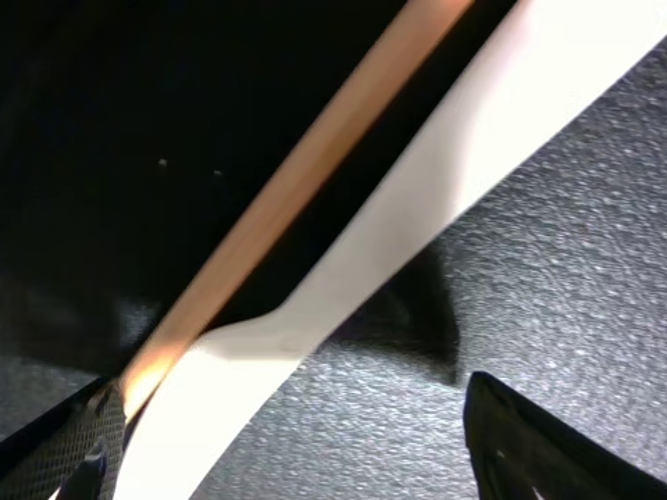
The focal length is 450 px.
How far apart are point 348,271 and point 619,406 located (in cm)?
7.4

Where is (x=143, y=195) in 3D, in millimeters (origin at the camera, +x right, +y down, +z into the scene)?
(-38, -11, 88)

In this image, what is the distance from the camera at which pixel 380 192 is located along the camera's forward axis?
8.6 cm

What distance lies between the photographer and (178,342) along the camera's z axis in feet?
0.315

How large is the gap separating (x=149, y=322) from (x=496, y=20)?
90 mm

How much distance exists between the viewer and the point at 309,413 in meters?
0.108

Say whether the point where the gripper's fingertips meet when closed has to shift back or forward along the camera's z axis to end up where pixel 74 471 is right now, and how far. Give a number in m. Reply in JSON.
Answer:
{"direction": "back", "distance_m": 0.020}

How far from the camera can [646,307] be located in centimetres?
10.1

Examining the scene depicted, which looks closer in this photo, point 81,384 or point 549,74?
point 549,74

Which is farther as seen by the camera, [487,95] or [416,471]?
[416,471]

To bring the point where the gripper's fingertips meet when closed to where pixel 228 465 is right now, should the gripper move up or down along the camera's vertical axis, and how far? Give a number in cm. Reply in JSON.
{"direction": "down", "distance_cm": 2.1}

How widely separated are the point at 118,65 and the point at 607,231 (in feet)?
0.328

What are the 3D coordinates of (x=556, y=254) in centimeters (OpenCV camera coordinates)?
(4.5, 0.1, 9.6)

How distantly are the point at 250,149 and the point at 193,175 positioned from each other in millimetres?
13

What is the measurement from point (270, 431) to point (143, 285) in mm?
47

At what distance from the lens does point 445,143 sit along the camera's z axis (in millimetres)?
82

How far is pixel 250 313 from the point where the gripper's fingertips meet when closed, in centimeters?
2.3

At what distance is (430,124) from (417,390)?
6.1 cm

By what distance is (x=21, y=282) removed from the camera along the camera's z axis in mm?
93

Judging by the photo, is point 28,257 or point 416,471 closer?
point 28,257

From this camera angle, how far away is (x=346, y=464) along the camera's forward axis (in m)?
0.114

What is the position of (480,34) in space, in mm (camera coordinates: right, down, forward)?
(25, -37, 78)

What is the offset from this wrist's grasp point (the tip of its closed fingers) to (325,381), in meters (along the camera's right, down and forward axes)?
(0.007, -0.004, 0.010)

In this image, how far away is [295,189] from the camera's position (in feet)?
0.283

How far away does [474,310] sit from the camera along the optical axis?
0.100m
